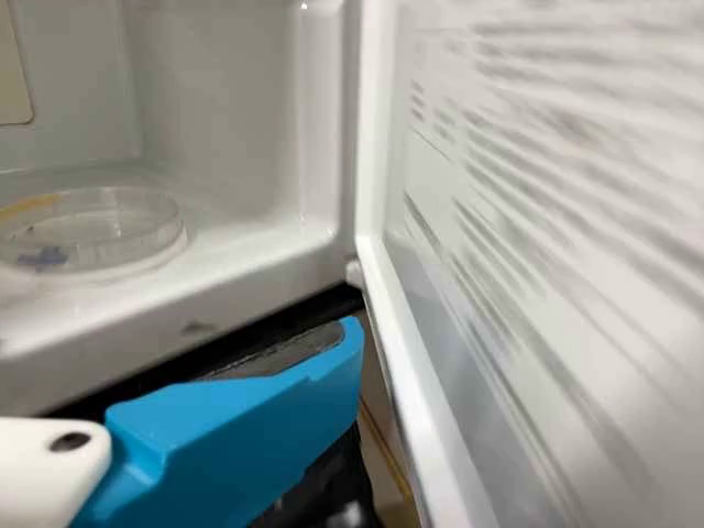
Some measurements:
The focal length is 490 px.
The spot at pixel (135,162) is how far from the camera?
16.8 inches
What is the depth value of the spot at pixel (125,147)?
16.6 inches
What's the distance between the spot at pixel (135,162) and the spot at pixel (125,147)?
0.5 inches
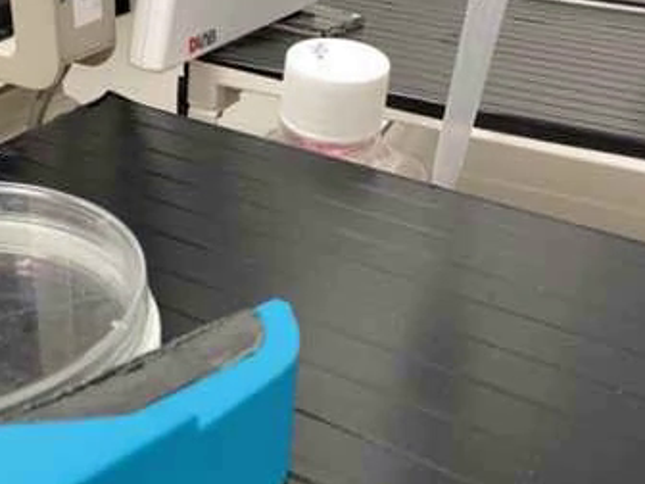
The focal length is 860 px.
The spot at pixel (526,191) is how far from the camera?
11.1 inches
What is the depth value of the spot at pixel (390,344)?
7.1 inches
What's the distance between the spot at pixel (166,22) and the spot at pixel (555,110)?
5.1 inches
